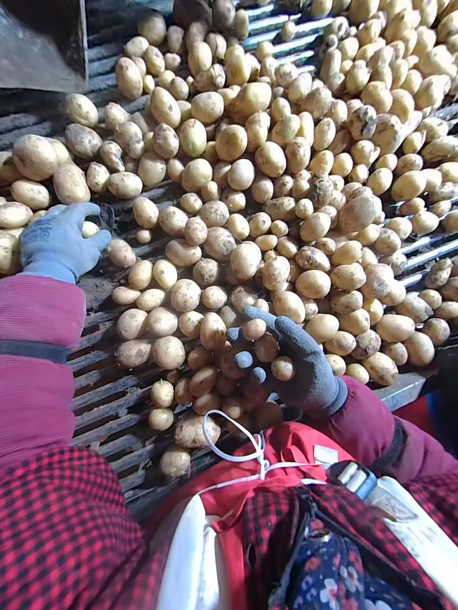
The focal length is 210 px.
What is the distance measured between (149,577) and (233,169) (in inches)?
18.43

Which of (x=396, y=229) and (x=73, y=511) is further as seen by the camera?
(x=396, y=229)

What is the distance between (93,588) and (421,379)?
0.467m

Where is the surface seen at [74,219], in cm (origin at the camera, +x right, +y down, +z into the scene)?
(-22.8, -12.7, 31.8)

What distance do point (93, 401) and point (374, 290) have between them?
51.1 cm

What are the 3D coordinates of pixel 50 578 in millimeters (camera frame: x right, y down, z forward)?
(-109, 166, 130)

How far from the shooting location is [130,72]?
0.376m

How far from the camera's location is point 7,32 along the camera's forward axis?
0.385m

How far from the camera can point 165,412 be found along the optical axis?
34.7cm

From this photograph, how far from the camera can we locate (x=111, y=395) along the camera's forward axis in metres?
0.375

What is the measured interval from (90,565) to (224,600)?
0.302 ft

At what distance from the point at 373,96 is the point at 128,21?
52.0cm

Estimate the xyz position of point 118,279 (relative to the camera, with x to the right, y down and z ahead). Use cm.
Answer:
(-20.1, -4.7, 39.1)

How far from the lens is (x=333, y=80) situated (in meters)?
0.420

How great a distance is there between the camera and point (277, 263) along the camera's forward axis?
0.334 meters

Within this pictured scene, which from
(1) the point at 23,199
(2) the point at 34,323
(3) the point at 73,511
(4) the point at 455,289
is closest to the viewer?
(3) the point at 73,511

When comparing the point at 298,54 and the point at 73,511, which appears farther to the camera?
the point at 298,54

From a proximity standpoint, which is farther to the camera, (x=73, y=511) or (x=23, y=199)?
(x=23, y=199)

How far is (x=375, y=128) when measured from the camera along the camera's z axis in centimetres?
38.8

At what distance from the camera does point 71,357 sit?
371 millimetres

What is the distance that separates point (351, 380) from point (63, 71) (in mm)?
717

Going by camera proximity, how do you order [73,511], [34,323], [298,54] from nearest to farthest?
[73,511] < [34,323] < [298,54]

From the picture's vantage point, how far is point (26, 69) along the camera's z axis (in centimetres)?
38.6
